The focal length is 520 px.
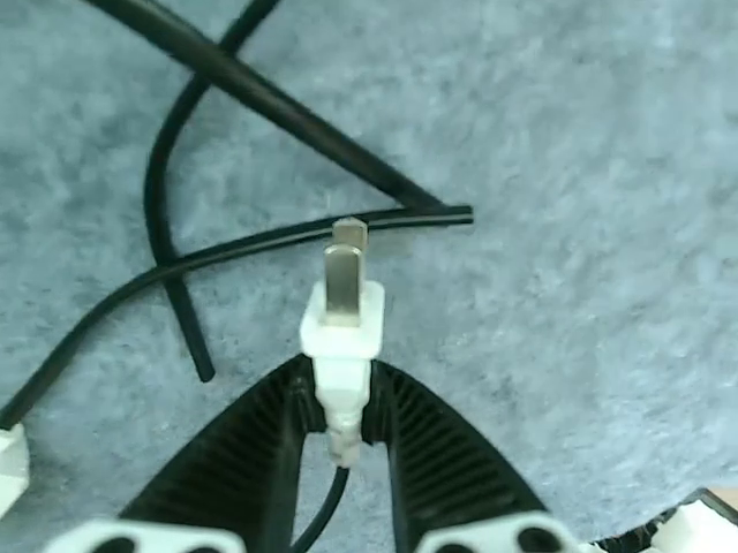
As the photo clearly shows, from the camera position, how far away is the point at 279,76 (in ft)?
0.34

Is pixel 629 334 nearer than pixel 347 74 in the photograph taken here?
No

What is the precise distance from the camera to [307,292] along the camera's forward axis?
0.14 m

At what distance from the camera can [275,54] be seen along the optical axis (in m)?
0.10

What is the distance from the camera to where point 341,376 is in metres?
0.10

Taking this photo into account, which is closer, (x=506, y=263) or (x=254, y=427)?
(x=254, y=427)

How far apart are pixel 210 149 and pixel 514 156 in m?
0.07

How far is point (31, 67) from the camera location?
96 mm

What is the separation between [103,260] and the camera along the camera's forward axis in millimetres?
122

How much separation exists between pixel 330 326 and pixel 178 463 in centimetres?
3.4

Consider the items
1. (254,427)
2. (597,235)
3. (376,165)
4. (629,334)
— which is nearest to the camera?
(254,427)

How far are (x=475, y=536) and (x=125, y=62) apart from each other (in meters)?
0.10

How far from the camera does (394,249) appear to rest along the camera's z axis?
13.3 cm

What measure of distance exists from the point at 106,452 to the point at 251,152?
109mm

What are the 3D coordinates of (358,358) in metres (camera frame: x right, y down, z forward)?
(-0.005, 0.016, 0.099)

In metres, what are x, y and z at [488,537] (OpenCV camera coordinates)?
(0.016, 0.038, 0.077)

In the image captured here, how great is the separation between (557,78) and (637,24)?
1.9cm

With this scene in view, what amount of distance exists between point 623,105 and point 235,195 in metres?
0.09

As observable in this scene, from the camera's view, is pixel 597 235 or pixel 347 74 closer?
pixel 347 74

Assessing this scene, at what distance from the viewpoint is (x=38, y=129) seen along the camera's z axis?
10.3cm

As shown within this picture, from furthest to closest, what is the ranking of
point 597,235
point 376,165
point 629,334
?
point 629,334
point 597,235
point 376,165

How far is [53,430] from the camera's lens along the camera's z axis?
0.493 feet

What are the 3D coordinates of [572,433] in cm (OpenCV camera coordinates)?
(7.0, 5.8, 19.3)
